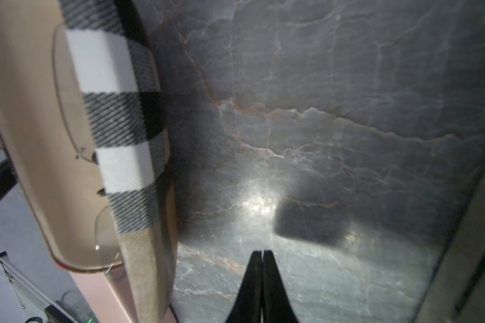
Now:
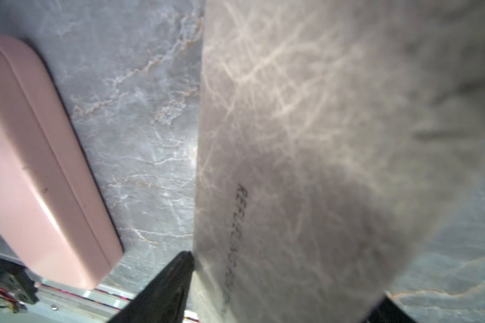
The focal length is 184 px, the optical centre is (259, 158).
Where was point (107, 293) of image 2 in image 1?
out of view
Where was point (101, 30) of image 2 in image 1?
out of view
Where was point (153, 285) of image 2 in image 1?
on the gripper
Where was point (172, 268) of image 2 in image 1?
on the gripper
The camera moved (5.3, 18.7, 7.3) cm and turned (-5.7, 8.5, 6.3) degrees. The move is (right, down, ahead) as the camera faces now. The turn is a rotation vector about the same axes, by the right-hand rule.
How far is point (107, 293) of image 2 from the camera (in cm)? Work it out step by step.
Same point in image 1: out of view, so can't triangulate
Depth ≈ 21.0 cm
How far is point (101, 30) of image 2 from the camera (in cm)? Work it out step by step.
Same point in image 1: out of view, so can't triangulate
Depth ≈ 9.0 cm
